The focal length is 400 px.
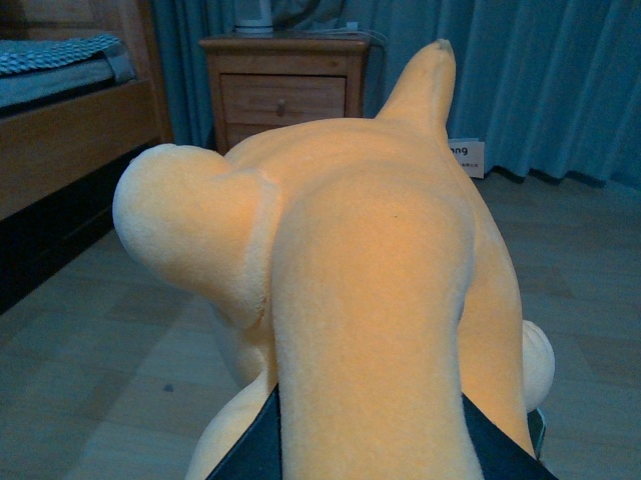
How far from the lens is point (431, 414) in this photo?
2.38 inches

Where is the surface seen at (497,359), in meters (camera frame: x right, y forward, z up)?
(0.052, 0.117, -0.034)

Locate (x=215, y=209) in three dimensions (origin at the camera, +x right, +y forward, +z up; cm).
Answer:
(-2.7, 10.2, 0.9)

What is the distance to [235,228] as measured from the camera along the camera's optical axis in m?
0.099

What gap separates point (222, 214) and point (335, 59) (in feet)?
4.127

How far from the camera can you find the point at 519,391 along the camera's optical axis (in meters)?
0.121

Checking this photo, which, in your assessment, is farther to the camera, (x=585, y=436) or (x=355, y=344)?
(x=585, y=436)

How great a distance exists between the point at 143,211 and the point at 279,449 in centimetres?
6.9

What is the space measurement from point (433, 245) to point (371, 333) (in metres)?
0.021

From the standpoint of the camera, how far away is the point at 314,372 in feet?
0.210

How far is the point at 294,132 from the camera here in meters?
0.135

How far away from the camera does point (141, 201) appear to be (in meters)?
0.102

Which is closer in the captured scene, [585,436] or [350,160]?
[350,160]

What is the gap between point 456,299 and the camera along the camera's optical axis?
0.241 ft

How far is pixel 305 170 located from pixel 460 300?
5.3 cm

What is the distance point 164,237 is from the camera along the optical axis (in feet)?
0.331

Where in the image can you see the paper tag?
(468, 154)

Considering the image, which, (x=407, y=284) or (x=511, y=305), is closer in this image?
(x=407, y=284)
